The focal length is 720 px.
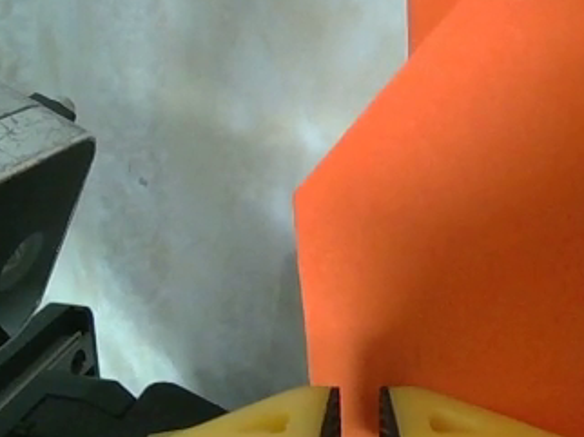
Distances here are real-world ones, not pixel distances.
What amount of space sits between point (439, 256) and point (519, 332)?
0.013 m

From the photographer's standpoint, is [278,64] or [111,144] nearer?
[278,64]

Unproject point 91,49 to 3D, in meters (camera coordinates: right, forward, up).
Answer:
(-0.065, 0.234, 0.055)

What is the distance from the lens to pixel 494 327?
0.272 feet

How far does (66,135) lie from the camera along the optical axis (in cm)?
10.5

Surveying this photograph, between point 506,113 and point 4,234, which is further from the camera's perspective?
point 4,234

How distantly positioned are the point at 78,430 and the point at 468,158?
0.303 ft

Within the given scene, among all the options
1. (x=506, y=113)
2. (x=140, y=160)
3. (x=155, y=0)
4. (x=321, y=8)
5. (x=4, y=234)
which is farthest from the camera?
(x=140, y=160)

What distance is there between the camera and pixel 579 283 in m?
0.077

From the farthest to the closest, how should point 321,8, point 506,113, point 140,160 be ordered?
point 140,160 > point 321,8 > point 506,113

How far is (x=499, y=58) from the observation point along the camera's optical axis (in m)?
0.079

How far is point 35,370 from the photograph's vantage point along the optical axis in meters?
0.160

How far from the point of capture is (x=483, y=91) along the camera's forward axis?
0.266ft

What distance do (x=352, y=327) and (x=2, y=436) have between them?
2.81 inches

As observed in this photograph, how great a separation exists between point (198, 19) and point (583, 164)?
0.390 feet

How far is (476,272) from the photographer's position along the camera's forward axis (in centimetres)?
8.4

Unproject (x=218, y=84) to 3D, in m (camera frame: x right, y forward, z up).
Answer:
(-0.017, 0.168, 0.032)

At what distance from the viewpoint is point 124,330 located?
24.2 centimetres

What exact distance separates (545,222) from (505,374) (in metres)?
0.019

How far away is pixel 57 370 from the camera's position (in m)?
0.155

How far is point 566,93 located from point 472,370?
35mm

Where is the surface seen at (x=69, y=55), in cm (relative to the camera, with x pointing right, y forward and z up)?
(-7.7, 25.1, 5.7)

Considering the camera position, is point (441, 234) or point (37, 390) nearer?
point (441, 234)
